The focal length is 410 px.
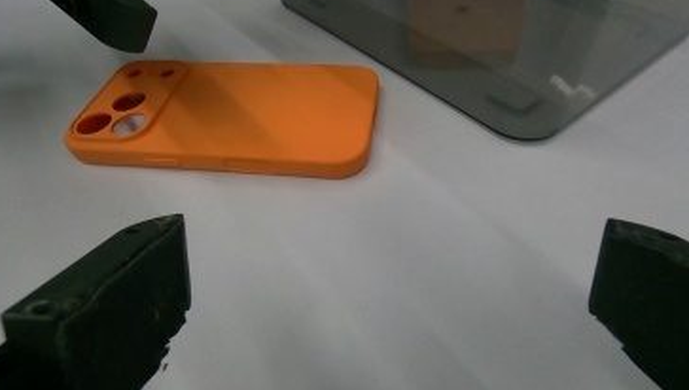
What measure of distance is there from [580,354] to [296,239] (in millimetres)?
106

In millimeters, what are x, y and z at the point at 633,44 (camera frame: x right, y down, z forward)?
(133, -69, 186)

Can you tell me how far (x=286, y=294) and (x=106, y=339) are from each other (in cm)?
9.8

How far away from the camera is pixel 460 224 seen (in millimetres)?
164

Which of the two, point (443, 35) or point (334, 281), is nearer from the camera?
point (334, 281)

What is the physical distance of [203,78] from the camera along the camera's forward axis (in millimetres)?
226

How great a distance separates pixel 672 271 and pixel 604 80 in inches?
5.95

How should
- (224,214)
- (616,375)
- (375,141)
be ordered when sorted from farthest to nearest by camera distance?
(375,141) → (224,214) → (616,375)

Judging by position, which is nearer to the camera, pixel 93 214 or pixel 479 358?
pixel 479 358

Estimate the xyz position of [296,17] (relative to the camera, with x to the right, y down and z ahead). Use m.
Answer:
(-0.034, -0.125, 0.290)

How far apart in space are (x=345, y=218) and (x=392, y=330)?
51 mm

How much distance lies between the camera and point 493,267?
151 mm

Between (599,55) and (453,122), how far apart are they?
6.6 centimetres

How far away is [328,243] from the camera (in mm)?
164

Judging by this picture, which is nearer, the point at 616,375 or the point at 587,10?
the point at 616,375

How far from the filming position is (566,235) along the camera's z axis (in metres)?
0.157

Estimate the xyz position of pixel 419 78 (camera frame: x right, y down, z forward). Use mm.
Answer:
(41, -63, 223)

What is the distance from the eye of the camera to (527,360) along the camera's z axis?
129mm

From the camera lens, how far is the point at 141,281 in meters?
0.062

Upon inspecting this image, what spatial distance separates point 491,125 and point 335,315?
0.386ft

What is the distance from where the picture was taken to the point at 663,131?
0.622 ft

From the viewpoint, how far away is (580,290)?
0.467 ft

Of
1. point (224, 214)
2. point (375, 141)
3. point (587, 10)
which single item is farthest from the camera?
point (375, 141)
